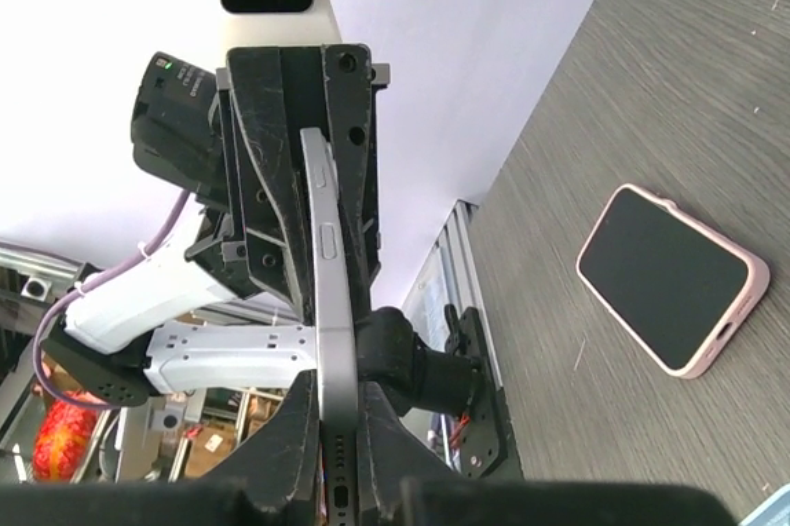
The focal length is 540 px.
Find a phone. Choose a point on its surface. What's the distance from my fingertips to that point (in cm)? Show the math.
Where the fingertips would meet: at (341, 389), depth ≈ 14.9 cm
Phone: at (677, 284), depth ≈ 31.1 cm
Forward = object depth − fingertip depth = 31.1 − 14.9 = 16.2 cm
Right of the fingertips ≈ 19.3 cm
Down from the fingertips ≈ -4.1 cm
Straight-line distance = √(forward² + right² + down²) = √(16.2² + 19.3² + (-4.1)²) = 25.5 cm
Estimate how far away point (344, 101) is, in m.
0.226
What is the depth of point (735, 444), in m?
0.265
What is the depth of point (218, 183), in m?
0.332
